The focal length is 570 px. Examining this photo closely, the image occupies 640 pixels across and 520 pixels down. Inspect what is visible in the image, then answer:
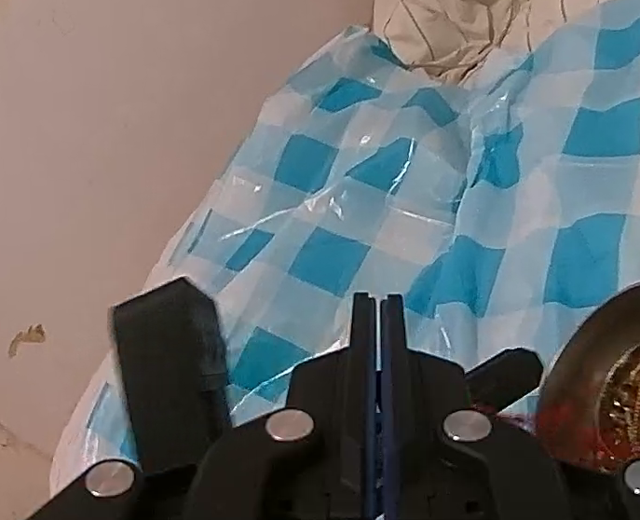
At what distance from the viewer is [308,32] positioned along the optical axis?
3.208 feet

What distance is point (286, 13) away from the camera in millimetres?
969

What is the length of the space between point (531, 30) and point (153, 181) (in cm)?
59.1

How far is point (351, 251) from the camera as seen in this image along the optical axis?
0.522m

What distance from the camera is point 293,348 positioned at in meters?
0.496

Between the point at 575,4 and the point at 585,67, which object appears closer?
the point at 585,67

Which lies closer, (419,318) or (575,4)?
(419,318)

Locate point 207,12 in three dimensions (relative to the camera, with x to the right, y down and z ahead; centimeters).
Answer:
(-20.4, -42.2, 91.9)

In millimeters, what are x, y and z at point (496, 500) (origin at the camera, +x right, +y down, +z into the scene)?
(22, 32, 67)

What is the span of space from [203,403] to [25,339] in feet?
2.355

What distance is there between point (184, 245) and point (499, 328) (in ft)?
1.292

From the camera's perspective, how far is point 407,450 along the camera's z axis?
0.274 feet

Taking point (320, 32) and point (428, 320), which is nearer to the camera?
point (428, 320)

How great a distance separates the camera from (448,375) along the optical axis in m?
0.101

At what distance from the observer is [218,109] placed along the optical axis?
912mm

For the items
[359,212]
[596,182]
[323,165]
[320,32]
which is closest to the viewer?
[596,182]

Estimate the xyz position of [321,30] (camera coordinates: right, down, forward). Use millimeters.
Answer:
(-1, -416, 988)

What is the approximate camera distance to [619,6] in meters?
0.431

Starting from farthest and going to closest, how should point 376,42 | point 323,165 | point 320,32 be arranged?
point 320,32 → point 376,42 → point 323,165

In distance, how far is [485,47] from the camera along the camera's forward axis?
71.5 cm

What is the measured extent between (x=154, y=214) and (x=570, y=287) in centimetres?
68.6

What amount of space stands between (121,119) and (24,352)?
391mm

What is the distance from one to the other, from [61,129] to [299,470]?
2.864ft
